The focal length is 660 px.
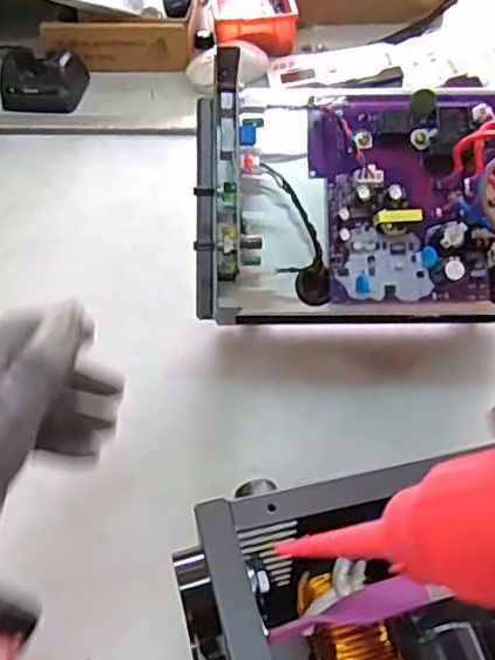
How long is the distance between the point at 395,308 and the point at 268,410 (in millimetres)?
136

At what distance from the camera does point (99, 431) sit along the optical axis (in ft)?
1.249

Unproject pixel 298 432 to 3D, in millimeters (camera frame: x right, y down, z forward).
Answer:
(37, 75, 488)

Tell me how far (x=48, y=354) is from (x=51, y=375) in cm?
1.1

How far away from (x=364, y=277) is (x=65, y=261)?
306 mm

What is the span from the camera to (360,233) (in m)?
0.416

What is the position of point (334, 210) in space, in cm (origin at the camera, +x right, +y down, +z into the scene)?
(5.5, -7.5, 41.5)

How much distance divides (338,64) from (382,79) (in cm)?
5.9

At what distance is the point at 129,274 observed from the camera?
0.591 m

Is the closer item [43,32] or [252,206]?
[252,206]

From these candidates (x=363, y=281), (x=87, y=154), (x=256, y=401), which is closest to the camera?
(x=363, y=281)

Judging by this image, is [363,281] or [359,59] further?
[359,59]

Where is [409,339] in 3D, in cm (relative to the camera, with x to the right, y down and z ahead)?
(13.2, 0.8, 53.9)

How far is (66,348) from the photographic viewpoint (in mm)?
322

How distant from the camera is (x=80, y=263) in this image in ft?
1.963

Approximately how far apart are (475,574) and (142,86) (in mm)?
718

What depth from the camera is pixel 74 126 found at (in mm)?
730

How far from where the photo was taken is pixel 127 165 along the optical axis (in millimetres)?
679

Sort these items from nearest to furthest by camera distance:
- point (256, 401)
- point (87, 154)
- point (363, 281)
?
point (363, 281), point (256, 401), point (87, 154)

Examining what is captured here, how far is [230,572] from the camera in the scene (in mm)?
273

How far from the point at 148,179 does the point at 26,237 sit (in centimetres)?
13.2

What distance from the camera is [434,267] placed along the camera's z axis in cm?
40.7
